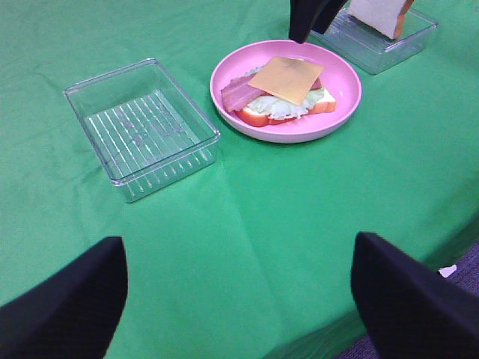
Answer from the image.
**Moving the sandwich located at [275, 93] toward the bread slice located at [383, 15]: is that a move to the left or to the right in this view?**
right

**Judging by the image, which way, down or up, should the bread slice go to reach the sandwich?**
down

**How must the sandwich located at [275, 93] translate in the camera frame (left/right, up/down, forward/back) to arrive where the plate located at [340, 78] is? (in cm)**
right 10.1, then up 3.1, then forward 5.0

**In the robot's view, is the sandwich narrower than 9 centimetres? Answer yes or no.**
No.

